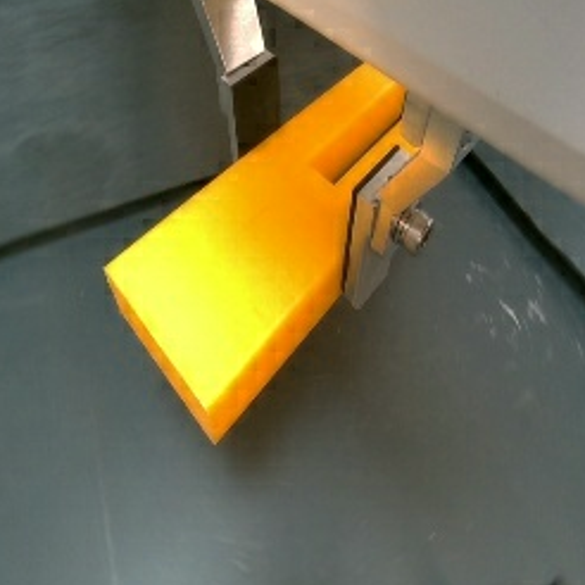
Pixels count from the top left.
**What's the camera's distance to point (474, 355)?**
That's 18.8 cm.

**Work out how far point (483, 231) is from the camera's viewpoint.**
That's 22.9 cm.

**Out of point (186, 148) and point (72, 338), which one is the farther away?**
I think point (186, 148).

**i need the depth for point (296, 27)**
Depth: 23.3 cm.

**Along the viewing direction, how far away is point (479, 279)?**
The depth is 21.1 cm.

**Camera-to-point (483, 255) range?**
22.0 cm or so.

